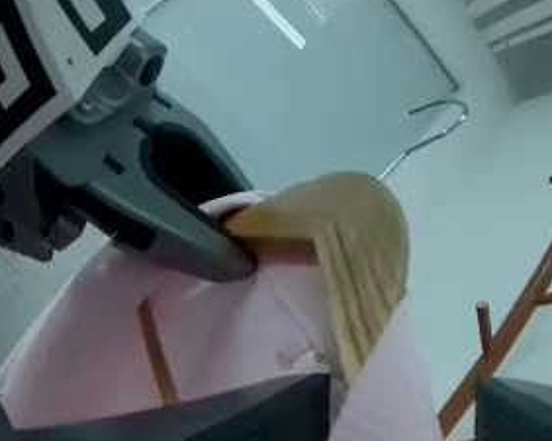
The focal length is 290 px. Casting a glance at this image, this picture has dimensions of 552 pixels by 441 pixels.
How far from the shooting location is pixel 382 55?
3.337 ft

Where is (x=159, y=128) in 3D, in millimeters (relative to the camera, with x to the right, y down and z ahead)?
(-74, -56, 192)

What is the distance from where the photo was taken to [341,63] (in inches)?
40.33

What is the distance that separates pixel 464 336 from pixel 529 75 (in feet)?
4.25

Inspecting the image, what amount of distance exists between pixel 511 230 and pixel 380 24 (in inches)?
36.86

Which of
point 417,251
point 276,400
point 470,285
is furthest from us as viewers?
point 417,251

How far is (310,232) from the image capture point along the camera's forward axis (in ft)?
0.41

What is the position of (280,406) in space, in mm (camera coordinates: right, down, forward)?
(-2, 48, 72)

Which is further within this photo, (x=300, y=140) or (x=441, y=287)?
(x=300, y=140)

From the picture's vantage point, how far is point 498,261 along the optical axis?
1.983 ft

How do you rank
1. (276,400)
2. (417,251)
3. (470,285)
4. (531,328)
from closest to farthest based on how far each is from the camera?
(276,400) → (531,328) → (470,285) → (417,251)

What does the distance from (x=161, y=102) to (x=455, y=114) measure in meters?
1.18

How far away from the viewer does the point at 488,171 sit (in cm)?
86.2

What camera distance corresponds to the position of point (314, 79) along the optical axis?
1032 millimetres

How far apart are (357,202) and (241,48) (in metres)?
1.10

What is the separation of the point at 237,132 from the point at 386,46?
651mm

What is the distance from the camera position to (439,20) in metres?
0.98

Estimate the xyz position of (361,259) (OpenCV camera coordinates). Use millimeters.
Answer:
(31, 15, 108)

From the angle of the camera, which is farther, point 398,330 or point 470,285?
point 470,285

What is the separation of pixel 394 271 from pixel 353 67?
1118mm

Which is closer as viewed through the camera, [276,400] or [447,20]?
[276,400]

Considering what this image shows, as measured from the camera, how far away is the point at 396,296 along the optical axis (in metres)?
0.10

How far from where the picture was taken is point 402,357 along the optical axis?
86mm
